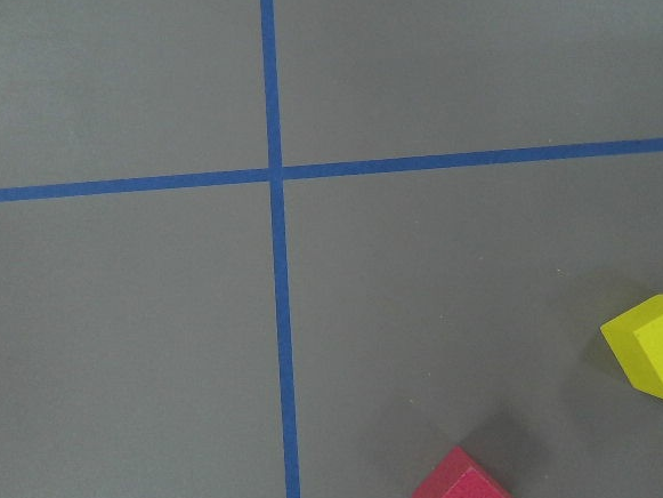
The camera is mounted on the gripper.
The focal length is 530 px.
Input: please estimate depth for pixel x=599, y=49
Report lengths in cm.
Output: 38.8
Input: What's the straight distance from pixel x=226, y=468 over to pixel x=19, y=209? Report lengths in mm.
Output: 248
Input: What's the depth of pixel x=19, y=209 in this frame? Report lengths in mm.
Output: 404
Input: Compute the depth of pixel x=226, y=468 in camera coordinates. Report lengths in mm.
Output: 382
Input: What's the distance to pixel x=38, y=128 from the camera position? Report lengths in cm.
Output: 40.7
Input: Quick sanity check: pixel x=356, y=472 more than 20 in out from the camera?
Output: no
